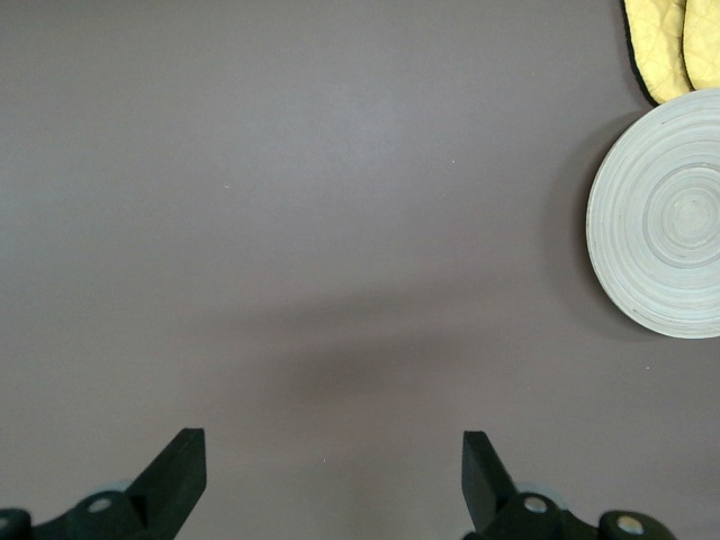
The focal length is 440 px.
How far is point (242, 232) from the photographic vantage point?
542mm

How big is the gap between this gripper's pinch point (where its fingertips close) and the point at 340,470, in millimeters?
485

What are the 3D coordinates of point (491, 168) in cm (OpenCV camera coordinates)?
(15.8, -13.2, 53.8)

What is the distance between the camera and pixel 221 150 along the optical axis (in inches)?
20.79

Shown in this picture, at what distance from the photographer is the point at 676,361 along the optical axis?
1.916ft

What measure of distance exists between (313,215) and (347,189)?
52mm

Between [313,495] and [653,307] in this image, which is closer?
[653,307]

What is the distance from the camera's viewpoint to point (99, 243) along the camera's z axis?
54.5cm

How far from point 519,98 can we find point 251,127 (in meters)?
0.33

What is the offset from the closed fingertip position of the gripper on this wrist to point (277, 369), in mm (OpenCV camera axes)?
(-103, 62, 409)

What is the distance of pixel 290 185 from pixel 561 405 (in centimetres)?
46.4

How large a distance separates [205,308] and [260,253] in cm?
10.4

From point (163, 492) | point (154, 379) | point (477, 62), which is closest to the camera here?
point (163, 492)

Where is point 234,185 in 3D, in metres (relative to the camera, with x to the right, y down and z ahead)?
(-0.158, -0.110, 0.534)

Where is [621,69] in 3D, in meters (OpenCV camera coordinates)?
(0.312, -0.249, 0.523)

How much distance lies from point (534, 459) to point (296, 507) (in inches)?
13.40

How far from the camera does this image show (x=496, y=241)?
21.75 inches

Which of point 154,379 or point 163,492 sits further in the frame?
point 154,379

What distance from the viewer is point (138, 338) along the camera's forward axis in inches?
22.26

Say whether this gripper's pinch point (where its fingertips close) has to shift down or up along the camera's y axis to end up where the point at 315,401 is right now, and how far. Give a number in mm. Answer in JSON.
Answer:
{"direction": "down", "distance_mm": 106}

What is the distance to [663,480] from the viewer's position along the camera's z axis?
61.2cm

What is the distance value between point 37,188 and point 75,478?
1.289 feet

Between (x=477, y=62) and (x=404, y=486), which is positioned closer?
(x=477, y=62)

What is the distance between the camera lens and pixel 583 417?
0.59 m

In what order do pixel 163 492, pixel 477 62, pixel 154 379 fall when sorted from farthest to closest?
1. pixel 154 379
2. pixel 477 62
3. pixel 163 492

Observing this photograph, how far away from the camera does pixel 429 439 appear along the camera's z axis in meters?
0.59

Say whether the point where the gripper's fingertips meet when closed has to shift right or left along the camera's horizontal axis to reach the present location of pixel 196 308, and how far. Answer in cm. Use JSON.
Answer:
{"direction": "left", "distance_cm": 20.4}
